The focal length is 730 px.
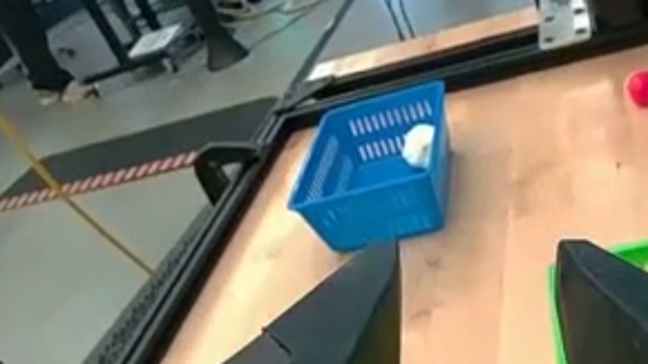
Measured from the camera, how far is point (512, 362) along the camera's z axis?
1.307ft

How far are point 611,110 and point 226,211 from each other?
0.347 meters

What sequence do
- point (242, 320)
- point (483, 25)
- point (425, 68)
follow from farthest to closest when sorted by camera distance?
point (483, 25)
point (425, 68)
point (242, 320)

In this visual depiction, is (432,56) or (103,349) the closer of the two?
(432,56)

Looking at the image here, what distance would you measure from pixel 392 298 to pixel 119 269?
8.620ft

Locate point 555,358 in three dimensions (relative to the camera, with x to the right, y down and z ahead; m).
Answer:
(0.127, 0.097, 0.387)

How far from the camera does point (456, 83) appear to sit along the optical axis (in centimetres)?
71.3

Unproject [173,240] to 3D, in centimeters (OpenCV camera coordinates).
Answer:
(-51.8, 20.2, 263.3)

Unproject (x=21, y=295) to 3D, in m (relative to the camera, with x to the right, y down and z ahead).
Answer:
(-1.065, 0.404, 2.736)

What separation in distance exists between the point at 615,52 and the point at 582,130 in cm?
13.4

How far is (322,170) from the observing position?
1.959 feet

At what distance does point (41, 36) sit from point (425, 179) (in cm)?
466.0

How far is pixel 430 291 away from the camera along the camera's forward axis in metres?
0.481

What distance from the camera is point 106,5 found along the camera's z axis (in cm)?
495.3

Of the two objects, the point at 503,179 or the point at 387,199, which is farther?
the point at 503,179

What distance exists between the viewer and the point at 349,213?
530mm

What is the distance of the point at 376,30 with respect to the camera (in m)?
3.620

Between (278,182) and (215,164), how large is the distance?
0.079 meters

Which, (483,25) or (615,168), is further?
(483,25)

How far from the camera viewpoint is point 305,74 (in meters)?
3.512

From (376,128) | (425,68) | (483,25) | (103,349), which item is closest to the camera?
(376,128)

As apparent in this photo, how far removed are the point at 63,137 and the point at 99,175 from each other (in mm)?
877

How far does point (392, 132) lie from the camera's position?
64.0 cm
